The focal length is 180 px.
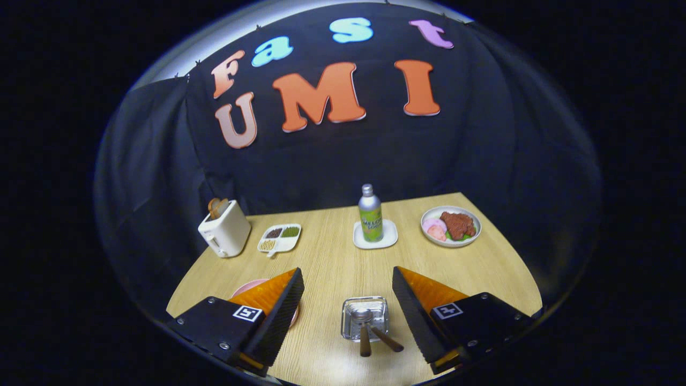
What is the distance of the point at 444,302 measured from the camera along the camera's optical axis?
75 mm

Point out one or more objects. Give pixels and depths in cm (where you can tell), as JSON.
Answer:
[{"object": "coaster", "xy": [389, 239], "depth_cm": 52.1}, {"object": "wire cutlery holder", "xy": [365, 318]}, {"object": "divided tray", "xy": [280, 237], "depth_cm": 60.6}, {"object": "bottle", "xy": [370, 213], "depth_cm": 46.3}, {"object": "wooden table", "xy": [332, 257], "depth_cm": 50.0}, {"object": "pink plate", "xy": [252, 285]}]

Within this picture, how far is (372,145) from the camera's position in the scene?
0.696 metres

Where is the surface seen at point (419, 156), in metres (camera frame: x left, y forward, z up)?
(-0.312, 0.693, 0.218)

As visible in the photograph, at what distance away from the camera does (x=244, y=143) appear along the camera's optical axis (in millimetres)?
749

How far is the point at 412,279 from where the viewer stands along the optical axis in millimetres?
112

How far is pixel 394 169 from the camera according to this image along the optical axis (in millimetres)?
741

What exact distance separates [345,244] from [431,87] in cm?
78.4

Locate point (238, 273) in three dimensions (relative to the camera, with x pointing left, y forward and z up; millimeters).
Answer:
(364, 456, -282)

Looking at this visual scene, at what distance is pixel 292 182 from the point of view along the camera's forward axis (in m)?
0.838

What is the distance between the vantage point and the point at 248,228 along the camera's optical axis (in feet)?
2.246

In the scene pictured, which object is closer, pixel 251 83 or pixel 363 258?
pixel 363 258

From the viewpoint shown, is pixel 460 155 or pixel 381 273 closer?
pixel 381 273

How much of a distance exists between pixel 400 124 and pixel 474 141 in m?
0.366

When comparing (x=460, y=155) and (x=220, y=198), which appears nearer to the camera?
(x=460, y=155)

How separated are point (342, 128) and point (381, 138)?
17.0 centimetres

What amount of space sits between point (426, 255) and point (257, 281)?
484 millimetres

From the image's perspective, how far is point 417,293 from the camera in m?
0.092
